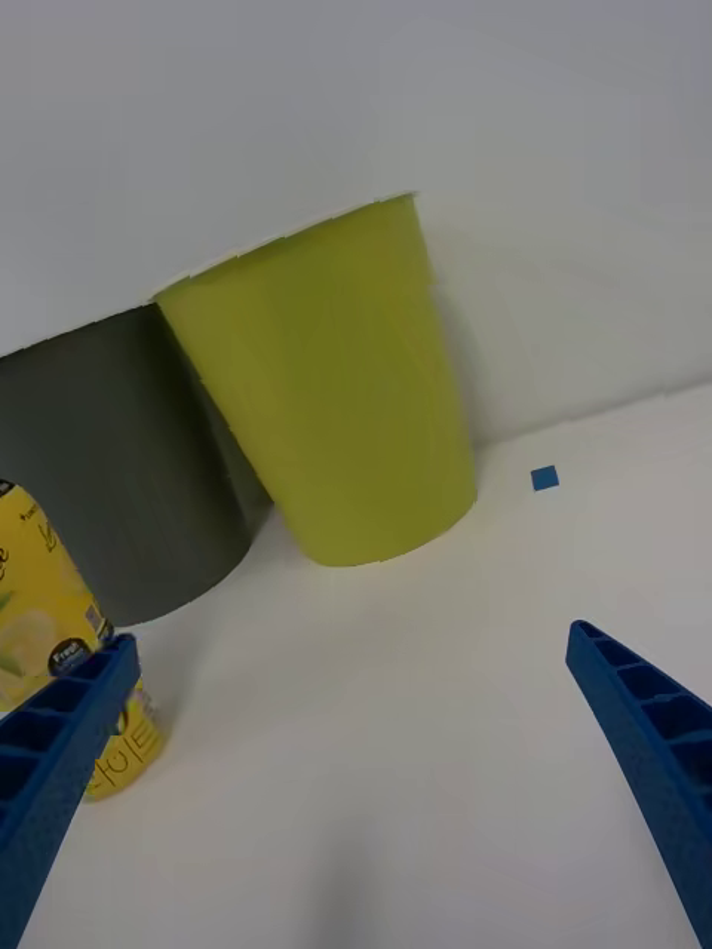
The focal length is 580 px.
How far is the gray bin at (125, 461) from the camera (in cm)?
44.0
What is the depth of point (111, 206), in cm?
51.9
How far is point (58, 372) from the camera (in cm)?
38.8
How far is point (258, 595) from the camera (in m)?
0.447
